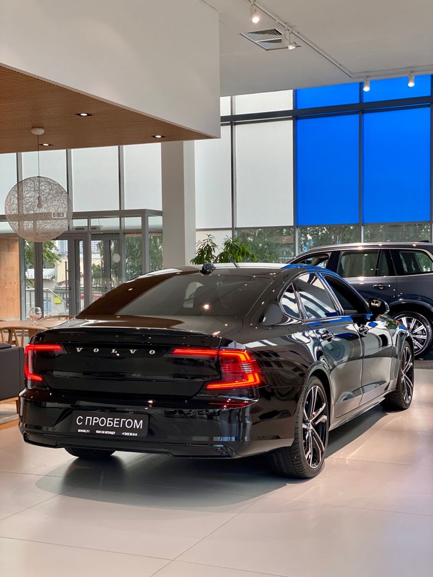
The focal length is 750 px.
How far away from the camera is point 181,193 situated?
40.4 ft

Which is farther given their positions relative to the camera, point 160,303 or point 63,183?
point 63,183

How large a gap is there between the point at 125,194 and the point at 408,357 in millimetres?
11500

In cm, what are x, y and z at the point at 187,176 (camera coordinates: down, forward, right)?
(-186, 1239, -47)

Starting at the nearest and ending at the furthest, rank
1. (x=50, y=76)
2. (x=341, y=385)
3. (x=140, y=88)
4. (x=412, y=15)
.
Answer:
(x=341, y=385) → (x=50, y=76) → (x=140, y=88) → (x=412, y=15)

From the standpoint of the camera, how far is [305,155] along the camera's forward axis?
1650 centimetres

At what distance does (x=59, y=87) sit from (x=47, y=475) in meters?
3.37

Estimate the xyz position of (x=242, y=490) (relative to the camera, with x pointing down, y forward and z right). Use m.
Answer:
(1.14, 4.23, 0.14)

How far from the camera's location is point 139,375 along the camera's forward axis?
3.99 meters

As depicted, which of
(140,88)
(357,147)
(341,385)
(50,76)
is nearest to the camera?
(341,385)

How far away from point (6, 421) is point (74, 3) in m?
3.63

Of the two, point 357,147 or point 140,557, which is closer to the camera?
point 140,557

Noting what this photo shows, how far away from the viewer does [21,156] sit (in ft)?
60.8

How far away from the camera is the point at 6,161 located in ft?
60.8

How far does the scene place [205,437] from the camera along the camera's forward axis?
12.6ft

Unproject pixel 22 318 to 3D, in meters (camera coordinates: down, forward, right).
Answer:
(0.71, 17.72, -4.61)

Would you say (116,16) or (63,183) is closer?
(116,16)

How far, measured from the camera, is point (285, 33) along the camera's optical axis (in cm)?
987

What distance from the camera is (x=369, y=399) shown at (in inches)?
219

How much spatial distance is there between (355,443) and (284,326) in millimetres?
1417

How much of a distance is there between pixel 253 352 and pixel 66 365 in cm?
105

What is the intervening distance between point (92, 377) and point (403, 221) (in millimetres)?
12714

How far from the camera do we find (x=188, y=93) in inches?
320
